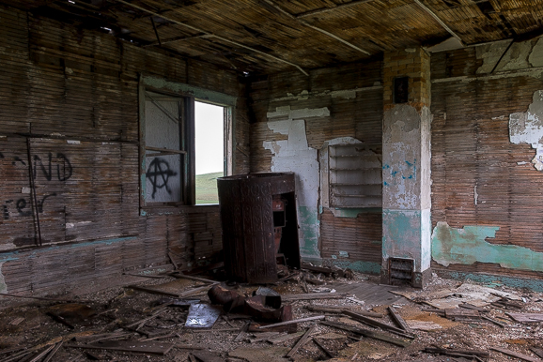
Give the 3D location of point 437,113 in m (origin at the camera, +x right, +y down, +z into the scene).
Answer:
(2.38, -0.97, 6.05)

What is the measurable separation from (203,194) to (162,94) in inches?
72.0

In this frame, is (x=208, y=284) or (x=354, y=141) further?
(x=354, y=141)

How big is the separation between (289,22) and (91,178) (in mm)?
3156

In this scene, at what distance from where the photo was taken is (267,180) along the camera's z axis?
579cm

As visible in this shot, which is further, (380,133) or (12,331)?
(380,133)

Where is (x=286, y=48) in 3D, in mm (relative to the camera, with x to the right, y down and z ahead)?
(210, -1905, 6042)

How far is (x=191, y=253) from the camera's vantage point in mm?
6703

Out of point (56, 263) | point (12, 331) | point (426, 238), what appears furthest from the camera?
point (426, 238)

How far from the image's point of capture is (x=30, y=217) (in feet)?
16.0

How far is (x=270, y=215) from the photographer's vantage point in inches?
227

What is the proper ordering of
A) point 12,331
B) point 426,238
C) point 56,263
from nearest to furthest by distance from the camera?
point 12,331 < point 56,263 < point 426,238

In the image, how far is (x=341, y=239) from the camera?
22.5 ft

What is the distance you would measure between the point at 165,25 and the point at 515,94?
4.60 metres

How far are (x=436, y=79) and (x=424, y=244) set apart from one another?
237 cm

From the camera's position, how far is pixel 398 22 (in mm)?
4933

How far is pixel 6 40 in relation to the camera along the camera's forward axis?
184 inches

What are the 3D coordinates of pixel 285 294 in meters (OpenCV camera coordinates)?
(0.17, 1.41, 5.26)

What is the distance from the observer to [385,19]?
4856 mm

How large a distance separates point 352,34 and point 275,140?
8.60 ft

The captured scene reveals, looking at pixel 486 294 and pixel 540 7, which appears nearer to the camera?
pixel 540 7

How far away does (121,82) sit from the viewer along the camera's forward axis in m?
5.78

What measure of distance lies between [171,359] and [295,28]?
3.95m
